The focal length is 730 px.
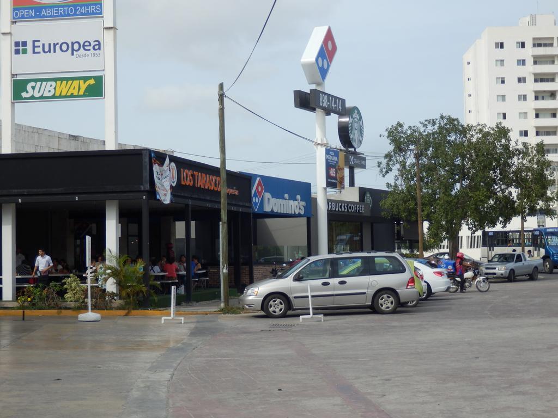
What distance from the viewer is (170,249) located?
28.6 m

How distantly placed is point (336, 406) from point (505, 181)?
3820 centimetres

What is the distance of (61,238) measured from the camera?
97.6 ft

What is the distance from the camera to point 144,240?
21.8m

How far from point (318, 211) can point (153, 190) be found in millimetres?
15410

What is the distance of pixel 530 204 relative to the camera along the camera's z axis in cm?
4353

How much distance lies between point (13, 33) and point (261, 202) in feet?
39.6

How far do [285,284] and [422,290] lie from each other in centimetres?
453

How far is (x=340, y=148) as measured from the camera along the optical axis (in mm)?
38688

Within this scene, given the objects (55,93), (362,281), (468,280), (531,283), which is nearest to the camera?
(362,281)

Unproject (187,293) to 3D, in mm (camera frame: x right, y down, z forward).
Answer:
(-3168, 2905, 25250)

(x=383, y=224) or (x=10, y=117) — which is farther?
(x=383, y=224)

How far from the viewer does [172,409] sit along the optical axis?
831cm

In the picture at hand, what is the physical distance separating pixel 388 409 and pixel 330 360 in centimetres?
384

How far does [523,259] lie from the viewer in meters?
39.0

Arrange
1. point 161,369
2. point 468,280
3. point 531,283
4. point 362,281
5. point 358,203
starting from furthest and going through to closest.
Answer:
point 358,203 → point 531,283 → point 468,280 → point 362,281 → point 161,369

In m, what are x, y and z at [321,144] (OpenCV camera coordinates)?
(2.07, -3.17, 35.91)

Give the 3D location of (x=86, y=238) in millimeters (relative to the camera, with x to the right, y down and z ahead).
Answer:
(-4958, 767, 18891)

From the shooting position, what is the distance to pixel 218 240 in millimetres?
35000

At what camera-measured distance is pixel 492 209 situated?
144 feet

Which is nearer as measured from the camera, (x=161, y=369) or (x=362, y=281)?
(x=161, y=369)

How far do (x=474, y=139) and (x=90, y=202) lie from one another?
29199 millimetres

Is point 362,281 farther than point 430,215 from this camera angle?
No
